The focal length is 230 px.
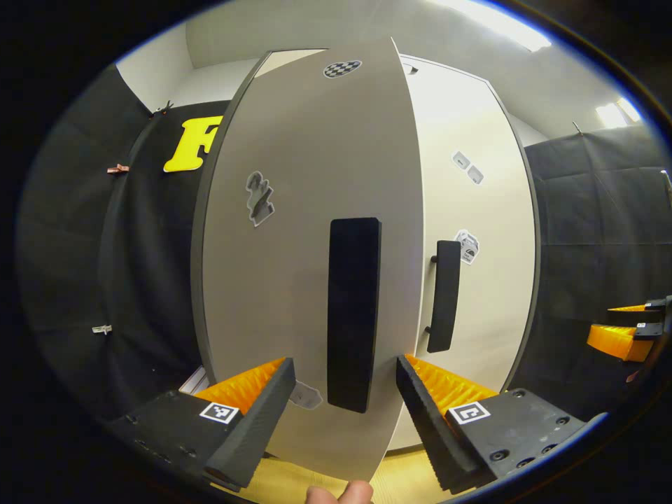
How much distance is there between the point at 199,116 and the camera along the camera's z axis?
704 mm

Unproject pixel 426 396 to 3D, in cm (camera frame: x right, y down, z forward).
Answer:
(4.3, 8.1, 8.1)

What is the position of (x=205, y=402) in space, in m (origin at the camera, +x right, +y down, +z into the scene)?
(-0.060, 0.075, 0.064)

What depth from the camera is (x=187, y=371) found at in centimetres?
63.4

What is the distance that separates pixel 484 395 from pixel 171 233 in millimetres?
935

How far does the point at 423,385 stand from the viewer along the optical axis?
0.094 metres

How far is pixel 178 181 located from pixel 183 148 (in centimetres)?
18.4

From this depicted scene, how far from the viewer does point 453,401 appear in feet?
0.234

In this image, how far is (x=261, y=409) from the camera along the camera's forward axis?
74mm

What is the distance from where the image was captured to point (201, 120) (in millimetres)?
710

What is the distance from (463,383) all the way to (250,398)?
0.372ft

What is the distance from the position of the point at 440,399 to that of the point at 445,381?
0.020 metres

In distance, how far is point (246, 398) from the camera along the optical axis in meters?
0.083

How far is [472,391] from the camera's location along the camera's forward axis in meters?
0.076

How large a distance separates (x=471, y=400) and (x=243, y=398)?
0.367 feet

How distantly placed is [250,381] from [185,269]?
2.548ft

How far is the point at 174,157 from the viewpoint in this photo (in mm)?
672

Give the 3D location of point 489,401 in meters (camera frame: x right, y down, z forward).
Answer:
(0.064, 0.072, 0.056)
